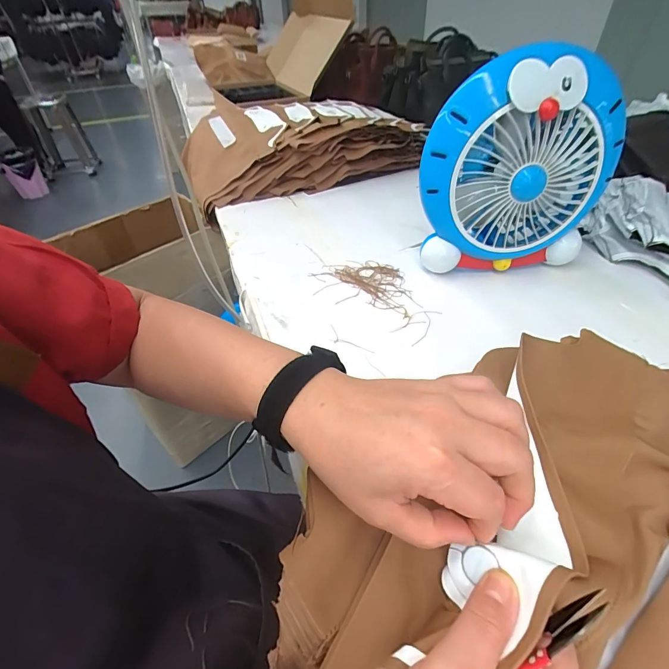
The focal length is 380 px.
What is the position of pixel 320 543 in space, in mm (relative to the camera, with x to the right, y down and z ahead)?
(-9, 137, 248)

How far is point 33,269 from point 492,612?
0.334 m

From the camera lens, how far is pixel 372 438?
19.8cm

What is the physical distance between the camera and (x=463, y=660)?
168mm

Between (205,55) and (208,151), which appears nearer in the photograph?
(208,151)

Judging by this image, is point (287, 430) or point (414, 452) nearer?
point (414, 452)

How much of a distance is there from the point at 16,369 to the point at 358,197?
2.574 feet

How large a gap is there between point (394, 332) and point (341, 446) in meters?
0.290

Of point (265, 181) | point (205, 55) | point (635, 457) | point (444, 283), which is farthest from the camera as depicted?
point (205, 55)

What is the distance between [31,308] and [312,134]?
2.437 feet

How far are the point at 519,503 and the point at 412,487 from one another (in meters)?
0.068

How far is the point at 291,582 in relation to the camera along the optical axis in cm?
24.0

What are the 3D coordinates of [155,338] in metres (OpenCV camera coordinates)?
(-0.142, 0.003, 0.299)

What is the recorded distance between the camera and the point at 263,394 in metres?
0.241

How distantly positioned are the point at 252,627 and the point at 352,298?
0.375 m

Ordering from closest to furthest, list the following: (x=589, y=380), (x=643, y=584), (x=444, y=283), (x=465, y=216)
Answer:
(x=643, y=584) < (x=589, y=380) < (x=465, y=216) < (x=444, y=283)

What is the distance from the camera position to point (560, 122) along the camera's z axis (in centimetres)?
43.6

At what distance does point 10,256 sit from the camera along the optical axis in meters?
0.237

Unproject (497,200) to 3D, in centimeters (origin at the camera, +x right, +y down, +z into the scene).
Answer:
(20.6, -16.9, 47.7)

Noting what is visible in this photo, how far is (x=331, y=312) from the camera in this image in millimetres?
517

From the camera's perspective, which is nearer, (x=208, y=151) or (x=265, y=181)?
(x=265, y=181)

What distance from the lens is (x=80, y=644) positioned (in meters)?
0.190

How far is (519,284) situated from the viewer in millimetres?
559
